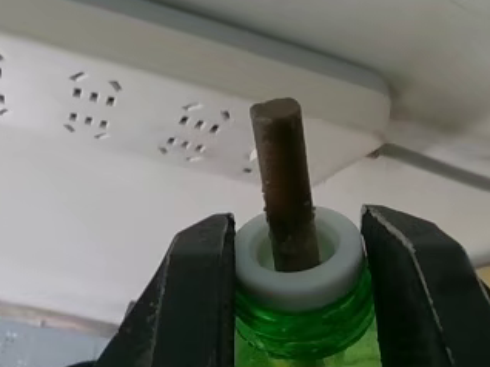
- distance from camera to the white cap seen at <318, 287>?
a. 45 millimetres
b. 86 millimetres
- b
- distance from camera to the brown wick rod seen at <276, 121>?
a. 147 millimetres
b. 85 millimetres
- b
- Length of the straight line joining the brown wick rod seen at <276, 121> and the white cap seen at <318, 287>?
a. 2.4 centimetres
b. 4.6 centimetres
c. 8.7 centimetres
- a
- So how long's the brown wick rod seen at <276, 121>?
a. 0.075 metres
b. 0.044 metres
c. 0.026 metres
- c
